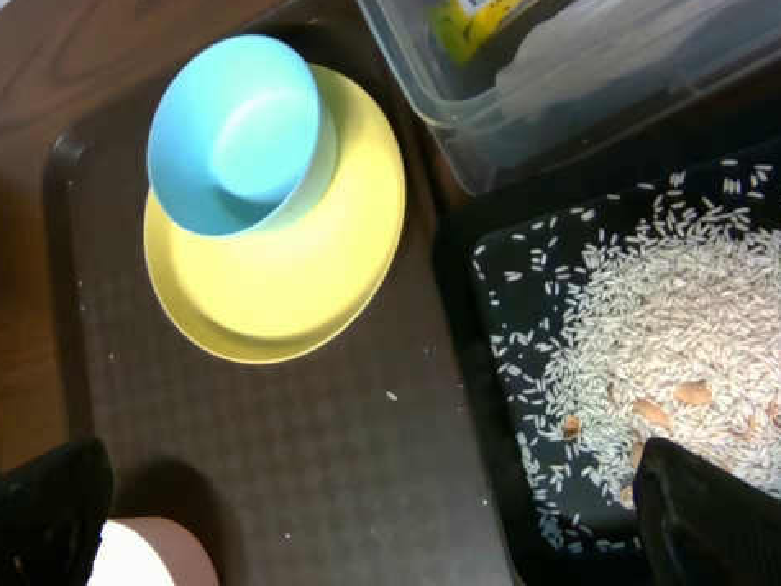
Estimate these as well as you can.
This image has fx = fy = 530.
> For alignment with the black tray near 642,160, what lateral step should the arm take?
right: 13.3 cm
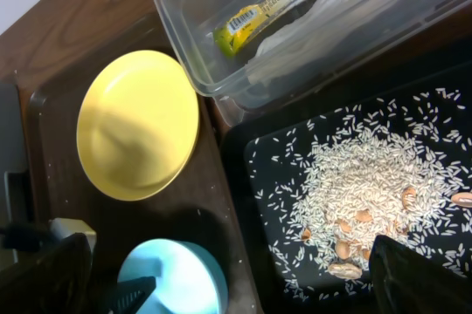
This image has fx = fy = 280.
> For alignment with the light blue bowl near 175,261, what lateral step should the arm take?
left: 5.3 cm
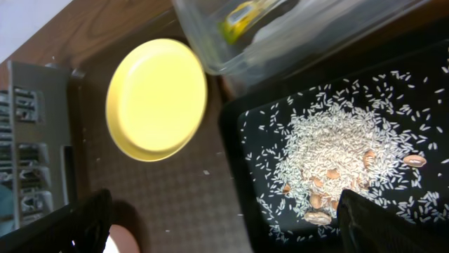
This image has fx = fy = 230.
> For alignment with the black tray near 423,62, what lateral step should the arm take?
right: 20.3 cm
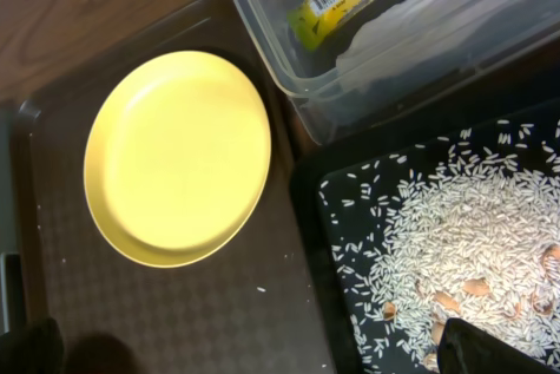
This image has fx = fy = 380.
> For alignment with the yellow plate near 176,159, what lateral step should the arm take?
left: 6.2 cm
